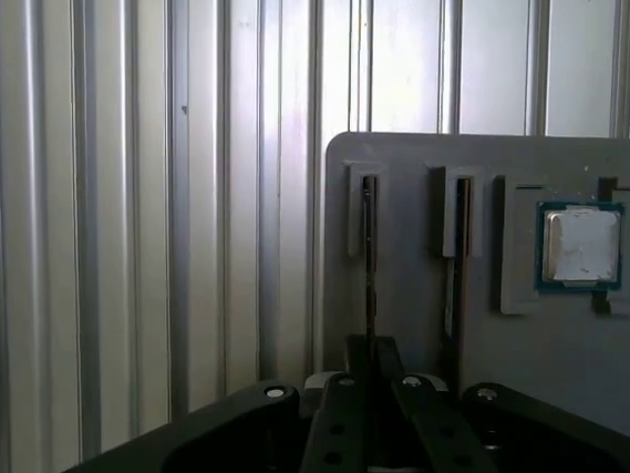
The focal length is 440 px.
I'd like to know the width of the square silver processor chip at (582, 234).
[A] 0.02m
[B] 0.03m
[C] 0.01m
[B] 0.03m

